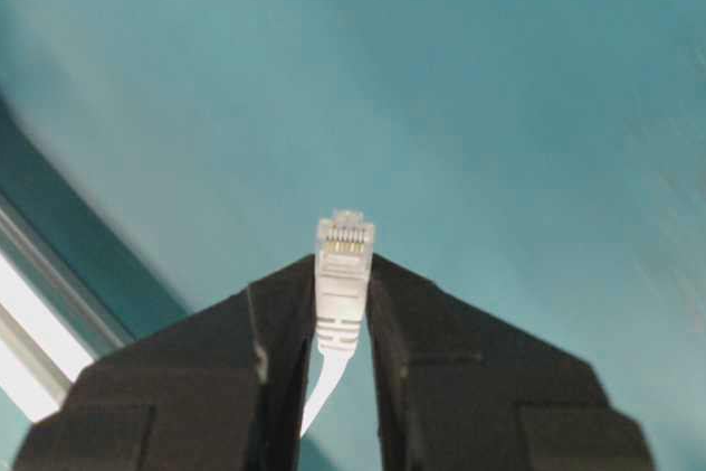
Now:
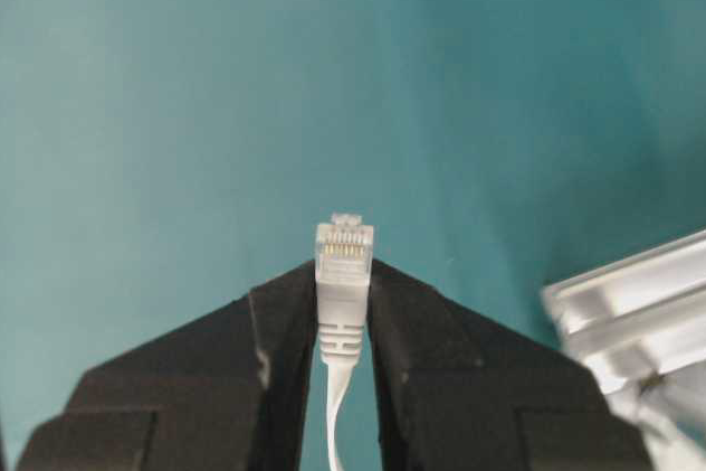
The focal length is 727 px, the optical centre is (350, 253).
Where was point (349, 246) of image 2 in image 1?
moved
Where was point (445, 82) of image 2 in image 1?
out of view
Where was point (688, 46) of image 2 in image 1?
out of view
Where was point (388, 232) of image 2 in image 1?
out of view
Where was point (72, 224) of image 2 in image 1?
out of view
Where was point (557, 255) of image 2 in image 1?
out of view
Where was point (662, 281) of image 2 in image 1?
out of view
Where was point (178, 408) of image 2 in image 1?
on the gripper
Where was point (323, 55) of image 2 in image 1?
out of view
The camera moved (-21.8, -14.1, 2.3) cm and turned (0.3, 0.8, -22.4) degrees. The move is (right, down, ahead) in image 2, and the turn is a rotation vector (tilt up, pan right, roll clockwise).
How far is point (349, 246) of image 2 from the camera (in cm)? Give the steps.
Match in image 1: it moved, so can't triangulate
Depth by eye ≈ 14.0 cm
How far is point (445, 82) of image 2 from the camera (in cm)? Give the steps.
Match in image 1: out of view, so can't triangulate
Depth by eye ≈ 23.1 cm
